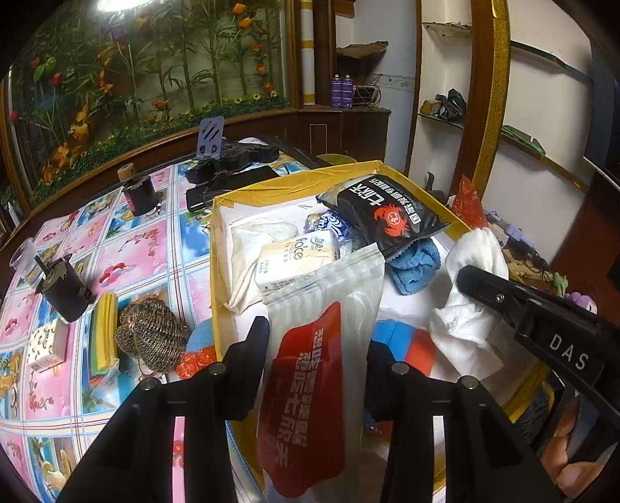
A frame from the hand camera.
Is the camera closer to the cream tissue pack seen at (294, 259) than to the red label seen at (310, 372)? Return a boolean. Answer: False
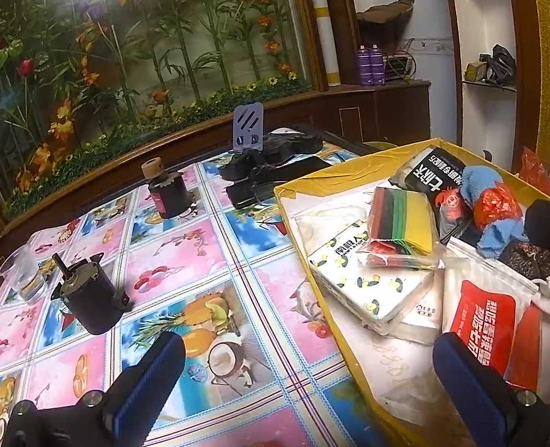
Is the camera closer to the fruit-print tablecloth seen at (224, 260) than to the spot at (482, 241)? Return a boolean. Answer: False
